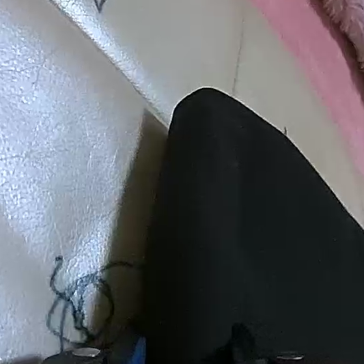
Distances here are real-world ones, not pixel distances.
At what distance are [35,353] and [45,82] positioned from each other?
79mm

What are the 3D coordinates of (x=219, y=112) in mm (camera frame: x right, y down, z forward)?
(14, -25, 186)

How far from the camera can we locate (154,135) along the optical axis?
18.9cm

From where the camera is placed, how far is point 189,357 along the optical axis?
13.1 cm

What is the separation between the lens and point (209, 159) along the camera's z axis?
0.17 m

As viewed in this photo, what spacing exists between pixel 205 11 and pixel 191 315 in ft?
0.55

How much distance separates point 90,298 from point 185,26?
0.456 feet

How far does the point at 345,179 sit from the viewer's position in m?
0.37

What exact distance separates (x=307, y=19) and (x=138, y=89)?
0.775 ft

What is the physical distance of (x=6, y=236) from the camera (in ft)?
0.41

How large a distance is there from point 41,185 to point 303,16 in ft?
0.97

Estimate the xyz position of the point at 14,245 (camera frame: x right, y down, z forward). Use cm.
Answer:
(-4.4, 1.6, 12.7)

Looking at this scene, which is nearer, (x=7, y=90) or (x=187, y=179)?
(x=7, y=90)

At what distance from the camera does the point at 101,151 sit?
0.16 metres

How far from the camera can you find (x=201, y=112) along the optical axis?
184 mm

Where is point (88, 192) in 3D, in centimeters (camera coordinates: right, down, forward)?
(-2.9, 0.3, 15.4)

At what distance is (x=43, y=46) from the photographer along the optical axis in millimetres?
152

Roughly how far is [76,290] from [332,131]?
28.3 centimetres

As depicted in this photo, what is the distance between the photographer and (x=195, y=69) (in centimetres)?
22.7
